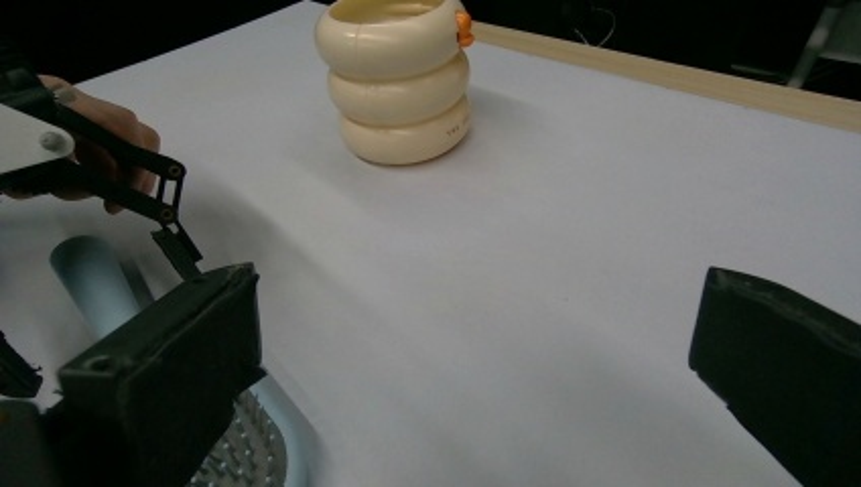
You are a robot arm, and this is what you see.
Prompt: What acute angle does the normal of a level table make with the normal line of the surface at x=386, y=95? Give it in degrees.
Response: 76

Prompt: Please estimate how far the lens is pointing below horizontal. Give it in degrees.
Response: 44

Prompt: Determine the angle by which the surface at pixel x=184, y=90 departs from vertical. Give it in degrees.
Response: 90

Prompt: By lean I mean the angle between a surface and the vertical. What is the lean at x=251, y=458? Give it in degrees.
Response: 88

